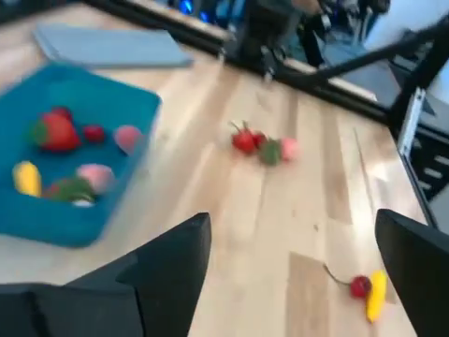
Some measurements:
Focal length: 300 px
Measured from the fingertips, the stem at (x=339, y=281) is 260 millimeters away.
Measured at the fingertips, my distance to the red cherry at (x=359, y=285) is 253 millimeters.
The sideways correction needed to align the end effector with the red strawberry at (x=56, y=137) is 224 millimeters left.
